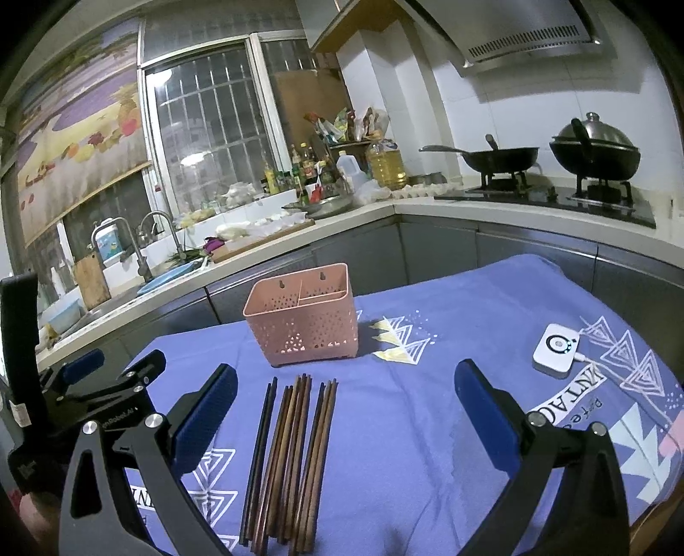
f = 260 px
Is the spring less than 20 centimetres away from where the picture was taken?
Can't see any spring.
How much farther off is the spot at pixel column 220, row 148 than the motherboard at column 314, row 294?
Motherboard not visible.
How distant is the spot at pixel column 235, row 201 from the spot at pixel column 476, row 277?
Roughly 113.8 centimetres.
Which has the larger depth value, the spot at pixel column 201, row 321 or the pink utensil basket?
The spot at pixel column 201, row 321.
